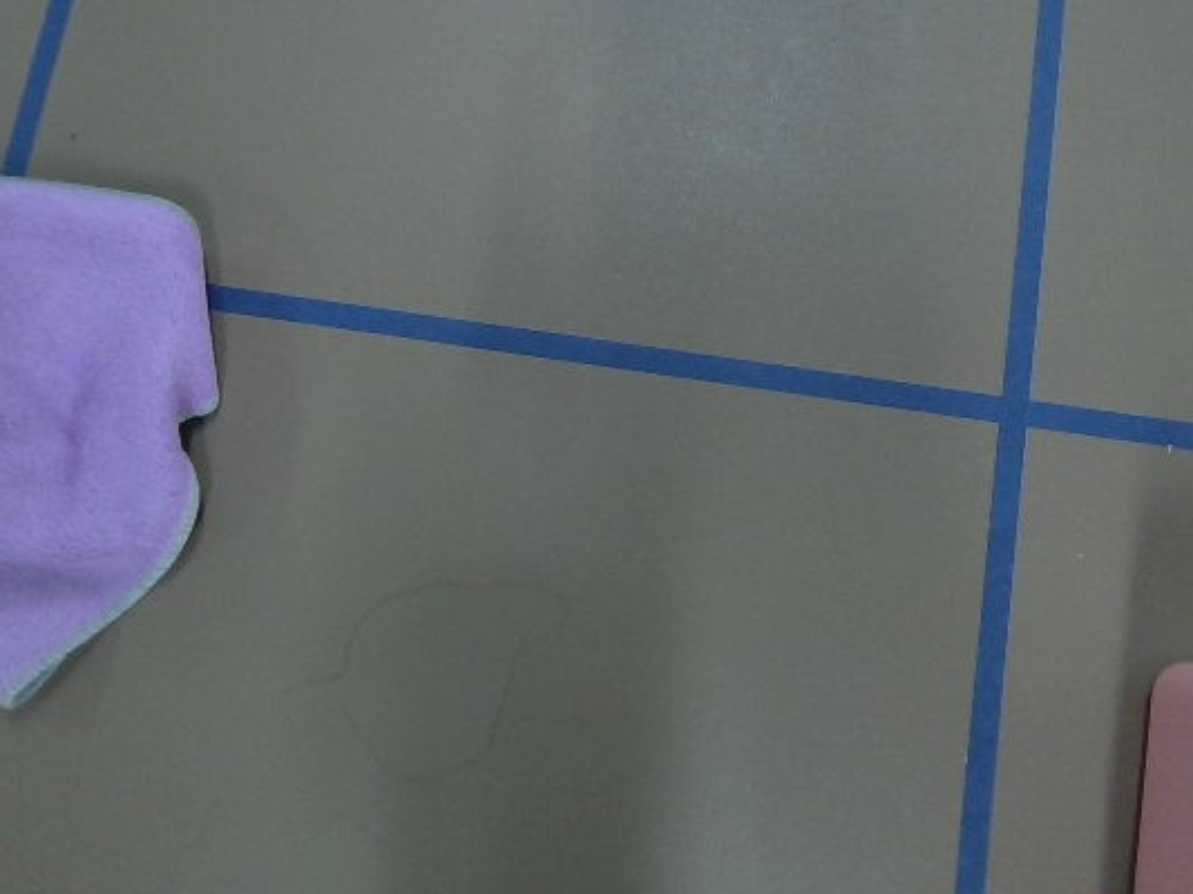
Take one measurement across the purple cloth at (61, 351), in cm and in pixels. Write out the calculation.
Actual size ≈ 17.1 cm
Edges: (61, 184), (61, 660)
Apparent size = 660 - 184 = 476 px
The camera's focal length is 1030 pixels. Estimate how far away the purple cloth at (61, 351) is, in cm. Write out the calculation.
Distance from the camera = focal length * actual size / apparent size = 1030 * 17.1 / 476 = 37.0 cm
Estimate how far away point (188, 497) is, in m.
0.373
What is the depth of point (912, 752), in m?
0.362
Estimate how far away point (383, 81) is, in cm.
41.4
